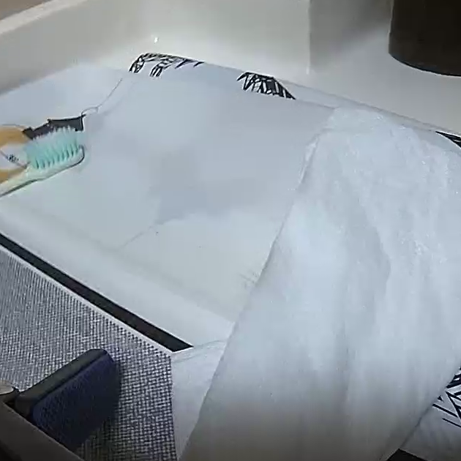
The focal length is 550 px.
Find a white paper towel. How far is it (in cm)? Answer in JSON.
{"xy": [400, 250], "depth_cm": 15.1}
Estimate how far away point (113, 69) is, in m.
0.34
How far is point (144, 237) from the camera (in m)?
0.20
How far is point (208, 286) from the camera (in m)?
0.18
